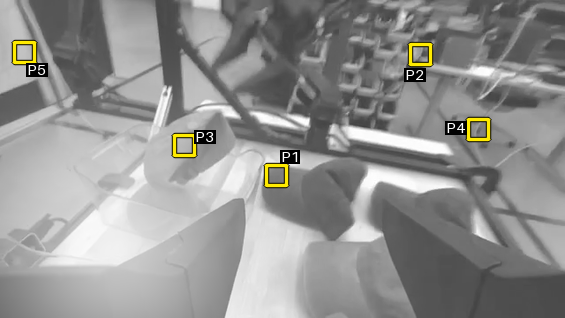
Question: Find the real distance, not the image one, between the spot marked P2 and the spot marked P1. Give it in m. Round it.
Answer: 2.0

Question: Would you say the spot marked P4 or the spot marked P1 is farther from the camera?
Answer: spot marked P4

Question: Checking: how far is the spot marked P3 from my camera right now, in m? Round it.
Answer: 0.4

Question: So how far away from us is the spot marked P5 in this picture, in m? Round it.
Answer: 2.1

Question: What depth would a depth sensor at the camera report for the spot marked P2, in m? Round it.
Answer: 2.1

